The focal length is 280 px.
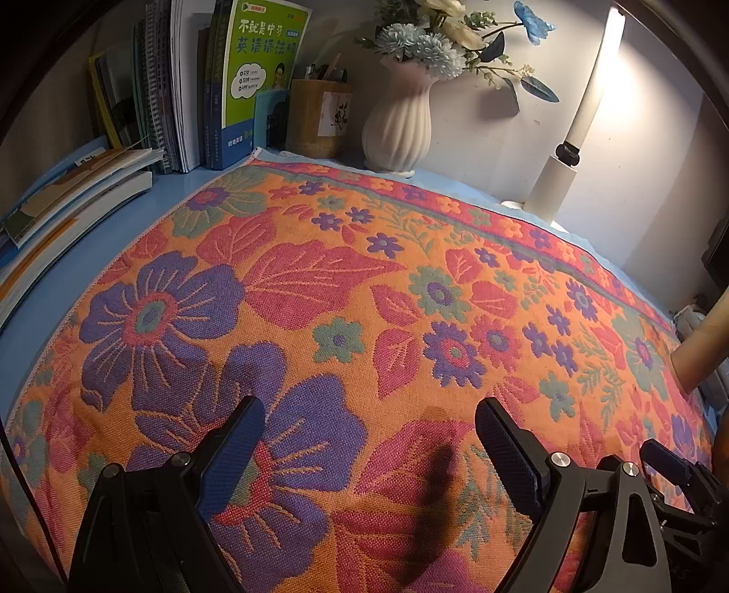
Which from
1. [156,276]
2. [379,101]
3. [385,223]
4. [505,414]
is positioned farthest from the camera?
[379,101]

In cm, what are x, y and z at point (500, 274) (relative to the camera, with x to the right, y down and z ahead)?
(11.8, -4.2, 22.5)

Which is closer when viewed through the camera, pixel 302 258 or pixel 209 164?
pixel 302 258

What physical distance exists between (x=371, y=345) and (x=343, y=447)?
57 mm

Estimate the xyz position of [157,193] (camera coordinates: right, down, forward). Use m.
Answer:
(-0.250, -0.154, 0.243)

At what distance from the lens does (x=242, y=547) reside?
0.073 meters

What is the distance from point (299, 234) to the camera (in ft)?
0.659

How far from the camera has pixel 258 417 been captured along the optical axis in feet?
0.336

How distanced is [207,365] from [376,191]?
0.231m

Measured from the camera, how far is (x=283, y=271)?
171 millimetres

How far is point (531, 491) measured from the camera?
0.198 ft

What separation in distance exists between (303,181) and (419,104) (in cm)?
18.3

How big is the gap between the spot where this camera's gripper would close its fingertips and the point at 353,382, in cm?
0.9

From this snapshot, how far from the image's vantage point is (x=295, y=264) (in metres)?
0.178

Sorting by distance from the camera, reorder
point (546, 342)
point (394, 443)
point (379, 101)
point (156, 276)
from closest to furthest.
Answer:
point (394, 443)
point (156, 276)
point (546, 342)
point (379, 101)

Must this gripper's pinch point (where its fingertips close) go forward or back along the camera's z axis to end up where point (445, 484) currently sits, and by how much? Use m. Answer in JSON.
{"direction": "back", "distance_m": 0.023}

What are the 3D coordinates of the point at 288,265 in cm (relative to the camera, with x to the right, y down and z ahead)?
(-5.0, -3.6, 17.6)

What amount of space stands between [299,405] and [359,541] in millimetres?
65

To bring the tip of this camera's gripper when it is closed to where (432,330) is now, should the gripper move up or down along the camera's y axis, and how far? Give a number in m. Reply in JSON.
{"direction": "up", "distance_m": 0.029}

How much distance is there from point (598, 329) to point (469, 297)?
0.159m

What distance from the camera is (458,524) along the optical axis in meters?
0.095

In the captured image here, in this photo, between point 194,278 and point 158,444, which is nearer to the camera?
point 158,444

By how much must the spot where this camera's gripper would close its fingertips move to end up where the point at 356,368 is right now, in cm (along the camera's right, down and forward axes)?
(-0.5, -1.2, 0.7)

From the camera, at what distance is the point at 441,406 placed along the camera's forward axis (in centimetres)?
13.3

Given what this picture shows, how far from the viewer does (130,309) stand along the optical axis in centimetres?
12.6
